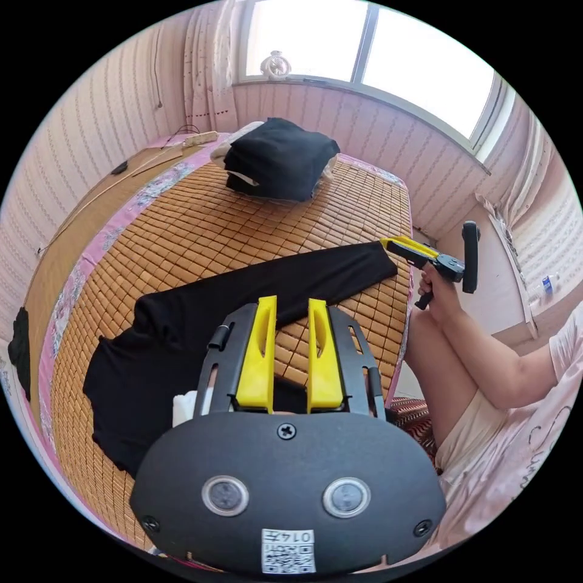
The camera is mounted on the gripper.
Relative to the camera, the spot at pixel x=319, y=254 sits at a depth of 38.8 cm.
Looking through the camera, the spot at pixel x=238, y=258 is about 37.2 cm away.
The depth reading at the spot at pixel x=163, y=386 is 24.6 cm.
